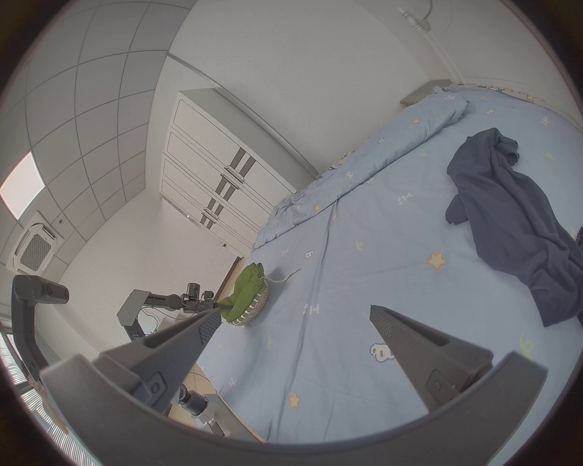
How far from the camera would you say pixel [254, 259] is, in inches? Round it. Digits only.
46
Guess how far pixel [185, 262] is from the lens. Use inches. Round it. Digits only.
118
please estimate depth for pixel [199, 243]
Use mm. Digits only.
3299
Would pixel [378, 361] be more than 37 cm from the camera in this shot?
No
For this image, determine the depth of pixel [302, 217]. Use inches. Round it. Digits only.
36
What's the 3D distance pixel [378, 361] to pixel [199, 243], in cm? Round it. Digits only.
383
